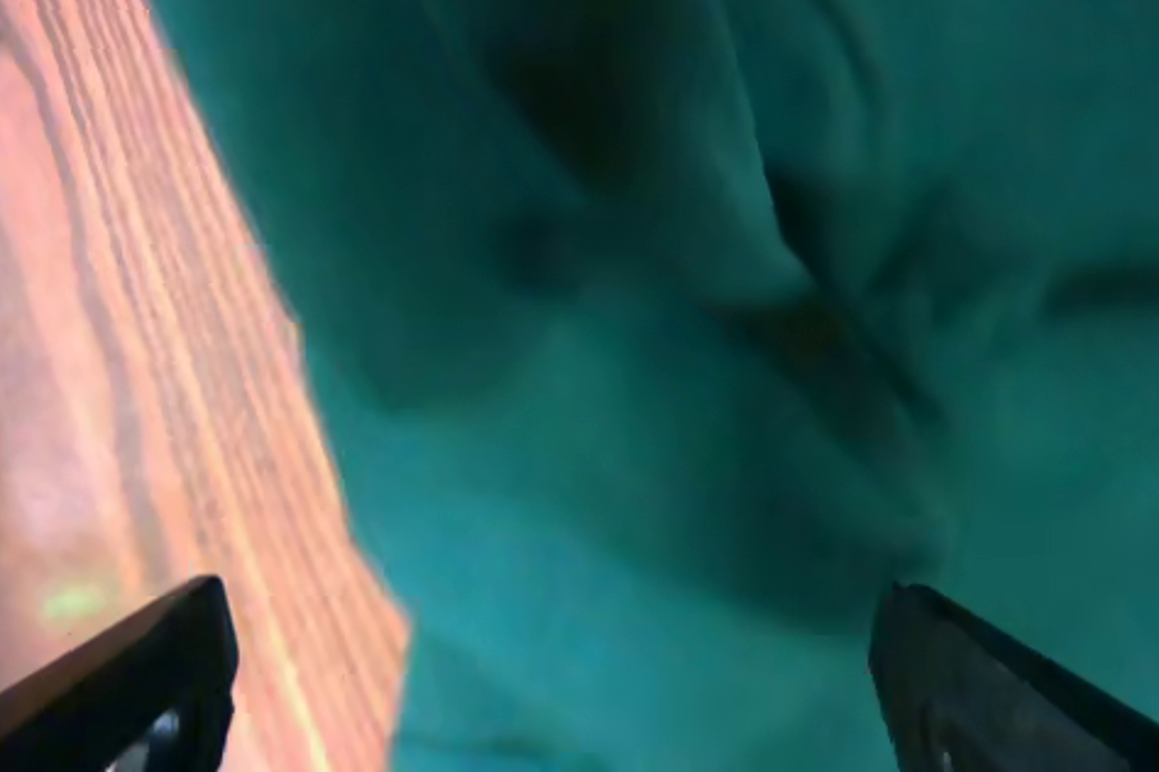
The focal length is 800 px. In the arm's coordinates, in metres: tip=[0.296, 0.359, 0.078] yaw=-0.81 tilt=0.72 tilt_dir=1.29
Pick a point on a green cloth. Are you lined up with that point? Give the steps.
Green cloth: pixel (1037, 74)
Going straight down, the gripper lands at: (723, 559)
Gap right in the image: about 0.065 m
Gap up in the image: about 0.096 m
Image right, in the arm's axes = (cos(yaw), sin(yaw)) = (cos(-0.81), sin(-0.81)) = (0.689, -0.724)
Image up, in the arm's axes = (-sin(yaw), cos(yaw)) = (0.724, 0.689)
Move = gap right * image right + gap up * image up = 0.065 * (0.689, -0.724) + 0.096 * (0.724, 0.689) = (0.114, 0.019) m
New position = tip + move = (0.296, 0.359) + (0.114, 0.019) = (0.410, 0.378) m
Distance to move = sqrt(0.114^2 + 0.019^2) = 0.116 m
Lined up (within 0.02 m)? 0.116 >= 0.02, so no
